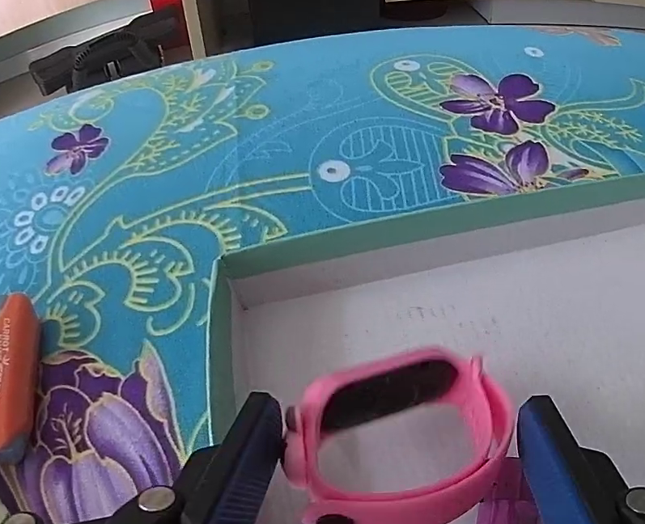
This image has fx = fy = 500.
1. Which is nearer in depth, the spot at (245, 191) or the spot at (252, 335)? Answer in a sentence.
The spot at (252, 335) is in front.
